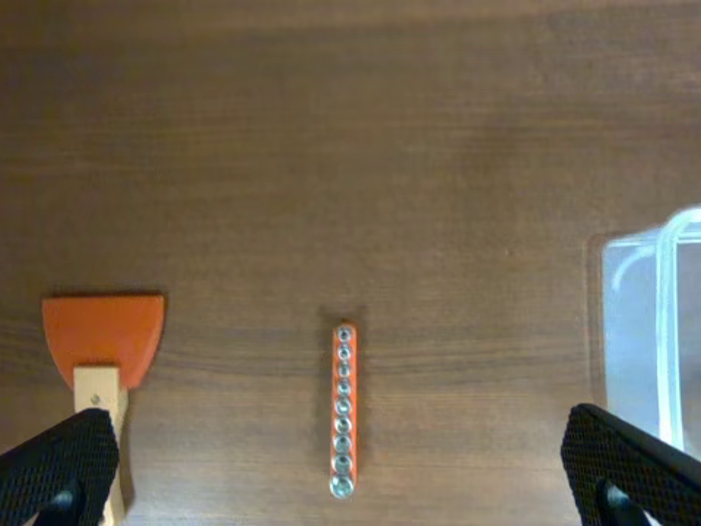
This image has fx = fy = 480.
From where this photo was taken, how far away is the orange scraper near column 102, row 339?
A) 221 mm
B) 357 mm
B)

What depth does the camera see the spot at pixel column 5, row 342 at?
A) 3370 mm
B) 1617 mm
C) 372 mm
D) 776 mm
C)

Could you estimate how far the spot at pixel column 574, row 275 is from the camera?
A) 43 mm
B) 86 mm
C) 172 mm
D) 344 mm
D)

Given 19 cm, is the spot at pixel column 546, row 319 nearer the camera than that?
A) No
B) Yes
A)

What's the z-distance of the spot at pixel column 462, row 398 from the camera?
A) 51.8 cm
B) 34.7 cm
B)

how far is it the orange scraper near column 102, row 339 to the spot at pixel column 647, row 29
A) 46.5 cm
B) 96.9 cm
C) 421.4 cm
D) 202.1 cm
A)

